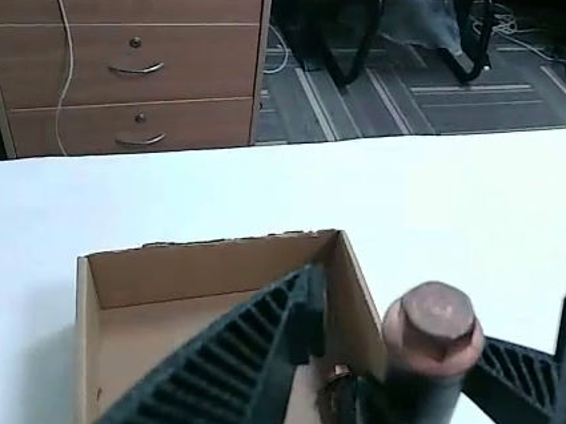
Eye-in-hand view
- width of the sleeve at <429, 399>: 0.7 inches
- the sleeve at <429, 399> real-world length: 1.2 inches
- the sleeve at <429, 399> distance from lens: 5.2 inches
